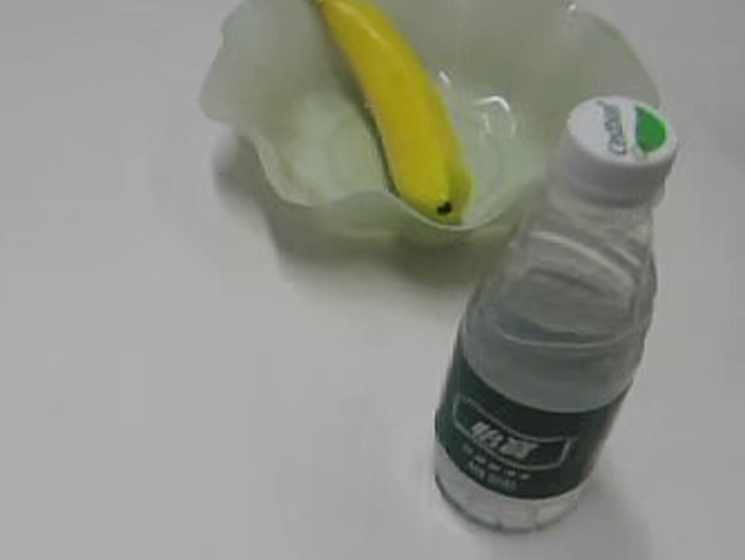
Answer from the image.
the bottle_width: 0.053 metres
grip width for the white cap: 0.030 metres
distance camera to the banana: 0.499 metres
the bottle depth from viewpoint: 0.330 metres
